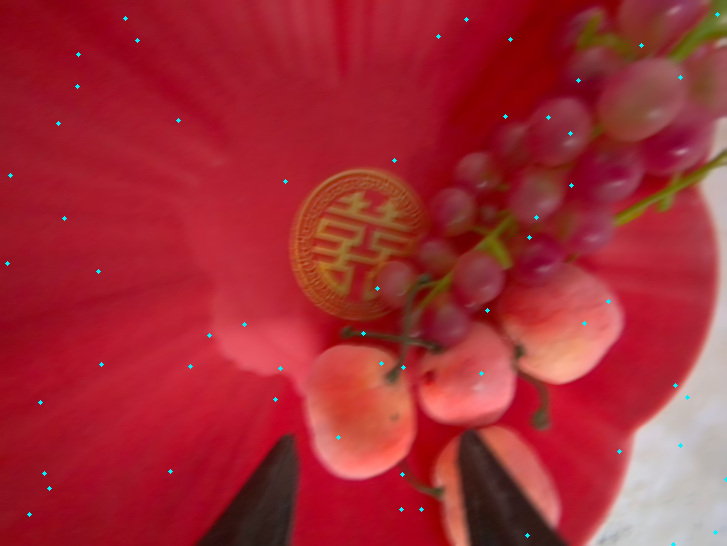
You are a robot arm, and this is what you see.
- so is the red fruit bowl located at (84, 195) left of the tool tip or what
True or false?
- true
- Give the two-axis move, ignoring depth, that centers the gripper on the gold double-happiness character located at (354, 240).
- left 0.8 centimetres, up 3.8 centimetres
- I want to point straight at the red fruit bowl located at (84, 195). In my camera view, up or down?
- up
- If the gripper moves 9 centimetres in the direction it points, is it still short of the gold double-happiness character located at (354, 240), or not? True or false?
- false
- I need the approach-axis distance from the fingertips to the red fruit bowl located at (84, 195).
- roughly 3.2 centimetres
